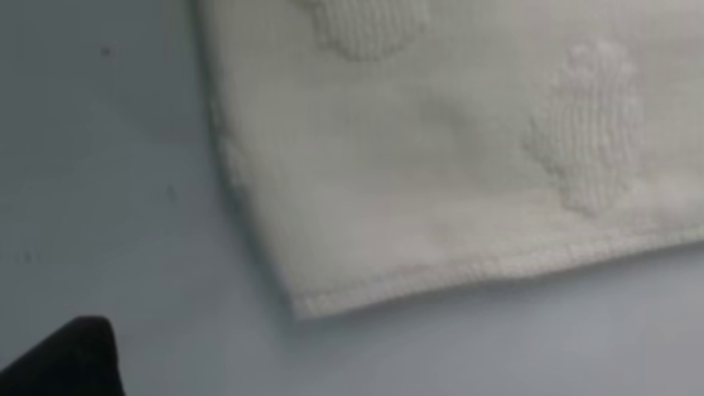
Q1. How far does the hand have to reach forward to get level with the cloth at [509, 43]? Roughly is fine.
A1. ~6 cm

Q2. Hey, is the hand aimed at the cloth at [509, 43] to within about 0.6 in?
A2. No

